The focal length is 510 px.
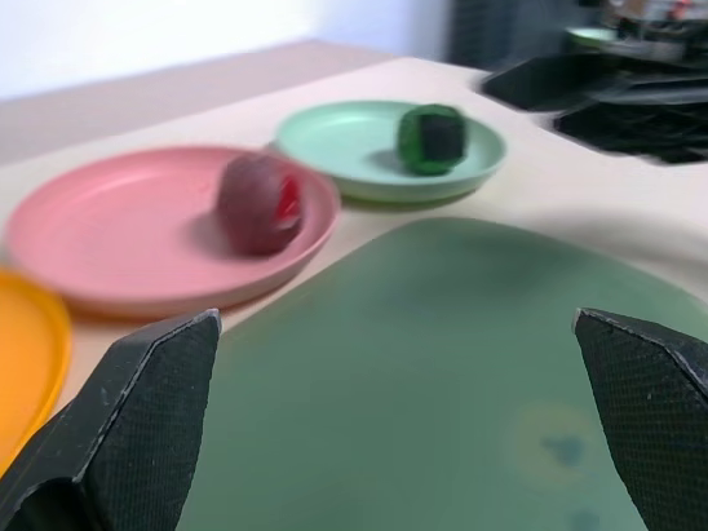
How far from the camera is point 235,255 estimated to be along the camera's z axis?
0.317 meters

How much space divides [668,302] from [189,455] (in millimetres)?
295

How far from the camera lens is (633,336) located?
0.083 m

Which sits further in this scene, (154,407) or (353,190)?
(353,190)

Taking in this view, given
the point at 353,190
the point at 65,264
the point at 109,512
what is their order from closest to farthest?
the point at 109,512
the point at 65,264
the point at 353,190

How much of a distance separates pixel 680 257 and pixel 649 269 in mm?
32

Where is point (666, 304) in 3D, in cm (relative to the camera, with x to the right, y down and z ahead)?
(17.8, 2.2, 28.9)

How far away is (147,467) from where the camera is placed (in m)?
0.067

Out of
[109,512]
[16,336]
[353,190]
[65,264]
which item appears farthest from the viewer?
[353,190]

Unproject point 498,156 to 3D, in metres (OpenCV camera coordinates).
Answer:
(0.120, -0.090, 0.427)

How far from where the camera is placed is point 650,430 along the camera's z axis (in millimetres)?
77

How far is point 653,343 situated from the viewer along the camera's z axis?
7.7cm

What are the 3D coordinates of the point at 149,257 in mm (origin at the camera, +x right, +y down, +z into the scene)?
(-124, -4, 310)

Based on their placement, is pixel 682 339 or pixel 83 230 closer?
pixel 682 339

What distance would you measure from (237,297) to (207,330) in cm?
18.4

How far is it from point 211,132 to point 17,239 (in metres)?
0.257

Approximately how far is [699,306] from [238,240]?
0.273 meters

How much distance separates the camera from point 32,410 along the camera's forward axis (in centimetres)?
20.2

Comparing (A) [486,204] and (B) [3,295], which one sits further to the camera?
(A) [486,204]

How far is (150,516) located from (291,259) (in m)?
0.248

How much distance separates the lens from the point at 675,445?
71mm

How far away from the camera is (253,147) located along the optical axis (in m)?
0.477

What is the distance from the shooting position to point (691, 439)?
6.7 cm
